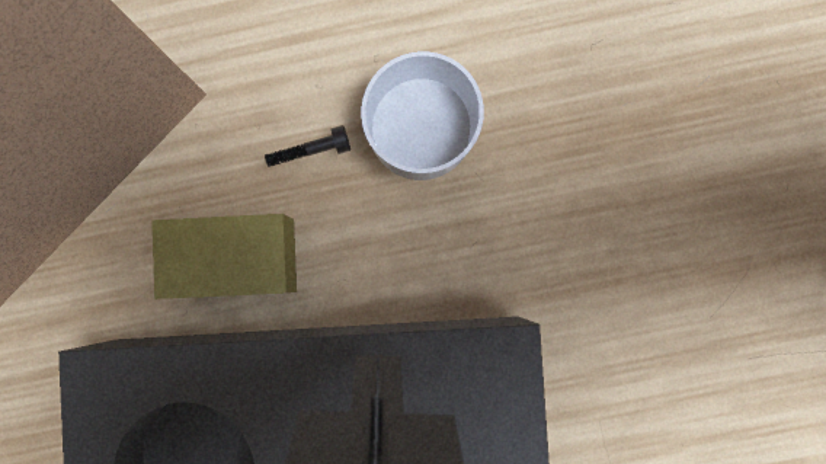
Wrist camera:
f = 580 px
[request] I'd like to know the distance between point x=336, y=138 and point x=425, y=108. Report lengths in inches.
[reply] 1.6 inches
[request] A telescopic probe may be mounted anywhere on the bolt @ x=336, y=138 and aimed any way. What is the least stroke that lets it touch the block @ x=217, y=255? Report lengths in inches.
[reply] 0.9 inches
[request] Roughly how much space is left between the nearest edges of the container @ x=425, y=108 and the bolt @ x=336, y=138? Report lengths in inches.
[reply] 0.3 inches
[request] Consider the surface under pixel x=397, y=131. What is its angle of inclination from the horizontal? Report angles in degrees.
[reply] 0°
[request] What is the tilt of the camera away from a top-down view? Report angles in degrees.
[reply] 5°
